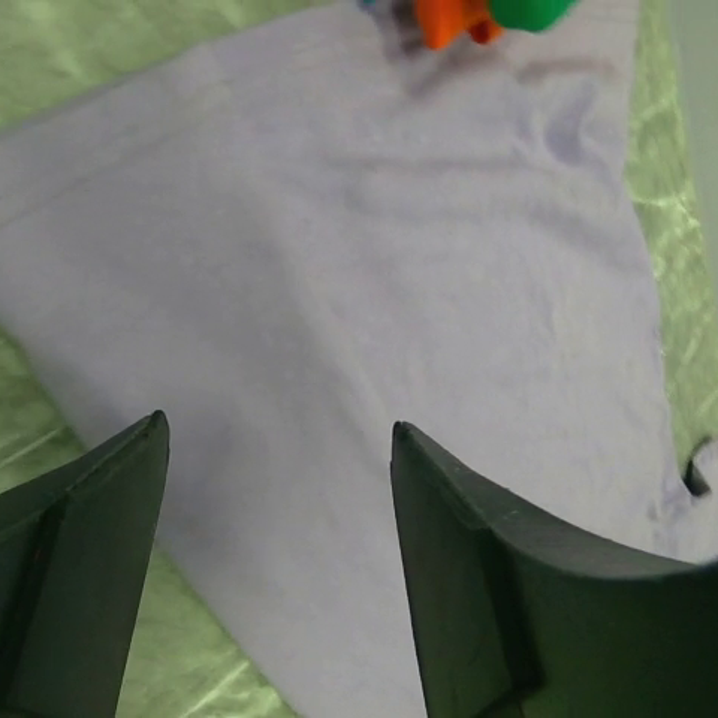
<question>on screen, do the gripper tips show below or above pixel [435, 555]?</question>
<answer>above</answer>
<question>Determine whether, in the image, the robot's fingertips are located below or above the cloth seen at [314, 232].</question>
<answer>below</answer>
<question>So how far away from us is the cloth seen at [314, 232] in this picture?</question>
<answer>roughly 0.233 m</answer>
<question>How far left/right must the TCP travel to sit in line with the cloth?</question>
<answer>right: 0.010 m</answer>
